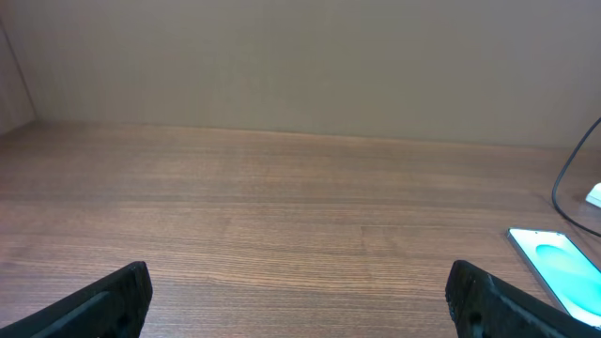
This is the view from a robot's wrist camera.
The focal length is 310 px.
At what distance from the camera does the spot at (131, 268) appear? [mm]

I'd estimate 85 mm.

What's the camera depth reading for the spot at (577, 206)? [mm]

It's about 455 mm away.

What's the camera depth reading for the spot at (498, 254)? [mm]

It's about 356 mm away.

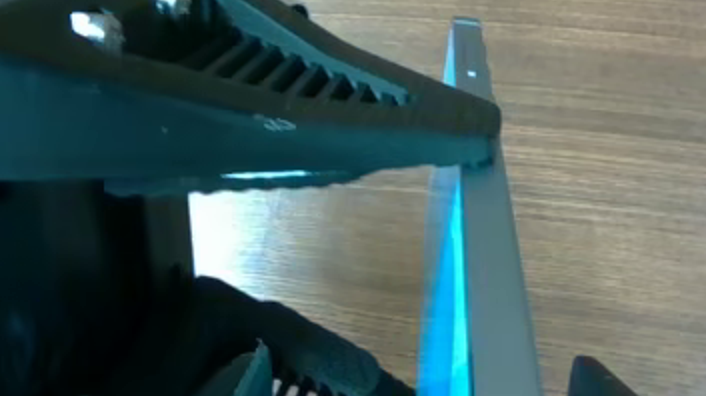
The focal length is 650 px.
At what distance from the camera does the spot at (123, 165) appear? [mm]

I'd estimate 93 mm.

What's the camera depth reading for the spot at (417, 225)? [mm]

It's about 348 mm away.

What's the camera depth reading for the spot at (291, 185)? [mm]

It's about 103 mm away.

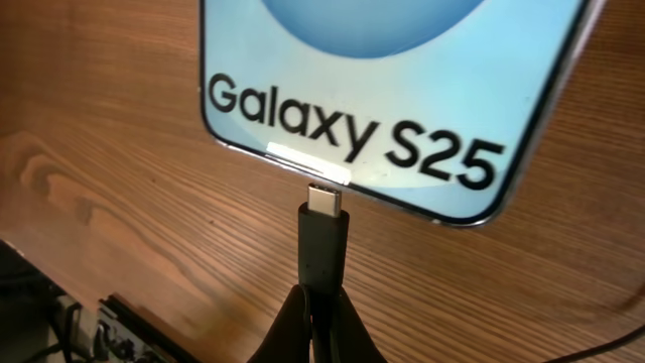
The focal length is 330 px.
At what distance from the camera does the spot at (140, 154) appear? [mm]

I'd estimate 413 mm.

What's the camera depth reading for the spot at (286, 220)? [mm]

It's about 318 mm away.

What's the camera depth reading for the spot at (155, 39)? [mm]

It's about 379 mm away.

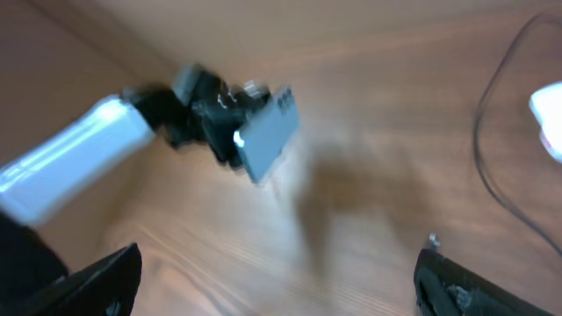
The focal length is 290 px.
At what distance from the camera does the spot at (381, 58) appear? [mm]

I'd estimate 581 mm.

What's the camera depth reading for the spot at (507, 29)? [mm]

It's about 470 mm away.

What's the camera depth reading for the spot at (411, 75)? [mm]

It's about 529 mm away.

